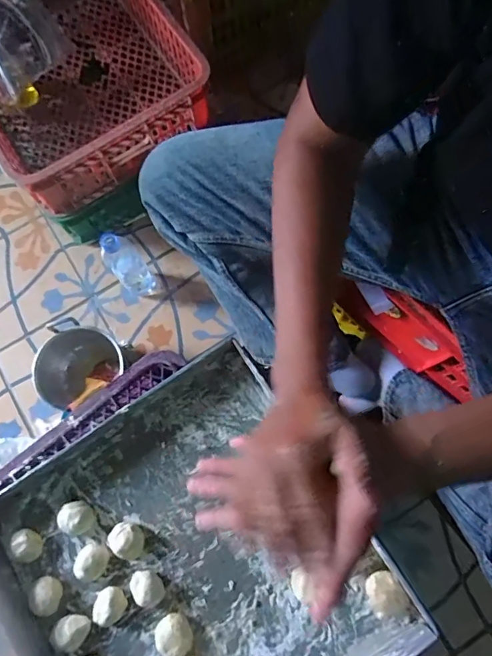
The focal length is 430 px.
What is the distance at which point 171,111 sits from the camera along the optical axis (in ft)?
2.663

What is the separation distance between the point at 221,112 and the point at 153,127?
389 millimetres

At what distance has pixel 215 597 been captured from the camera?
23.31 inches

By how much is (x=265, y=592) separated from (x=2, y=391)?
694 mm

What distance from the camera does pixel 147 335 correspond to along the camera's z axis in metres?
0.965

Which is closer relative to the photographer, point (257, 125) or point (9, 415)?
point (257, 125)

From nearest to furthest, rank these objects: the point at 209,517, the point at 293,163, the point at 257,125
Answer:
the point at 209,517 < the point at 293,163 < the point at 257,125

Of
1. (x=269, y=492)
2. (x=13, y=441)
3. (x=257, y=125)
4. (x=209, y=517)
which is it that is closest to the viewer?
(x=269, y=492)

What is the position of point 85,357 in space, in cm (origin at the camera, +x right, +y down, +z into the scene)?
(-35.1, 6.5, 94.3)

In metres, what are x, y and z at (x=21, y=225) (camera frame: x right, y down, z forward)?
(-0.537, -0.247, 1.035)

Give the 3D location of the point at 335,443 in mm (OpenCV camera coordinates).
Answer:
(67, 87, 325)

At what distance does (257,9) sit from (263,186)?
2.292 ft

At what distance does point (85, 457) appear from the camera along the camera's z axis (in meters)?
0.635

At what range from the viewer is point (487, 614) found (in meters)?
0.818

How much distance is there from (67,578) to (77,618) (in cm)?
5.2

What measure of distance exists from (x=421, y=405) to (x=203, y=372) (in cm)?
35.0

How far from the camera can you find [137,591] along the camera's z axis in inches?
22.58

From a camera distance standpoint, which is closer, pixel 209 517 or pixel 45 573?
pixel 209 517

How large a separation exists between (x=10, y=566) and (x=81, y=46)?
1.023 m

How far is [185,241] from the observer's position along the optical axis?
603 millimetres

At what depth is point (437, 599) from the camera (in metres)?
0.814

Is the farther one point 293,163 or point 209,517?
point 293,163

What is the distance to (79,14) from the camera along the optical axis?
0.973m
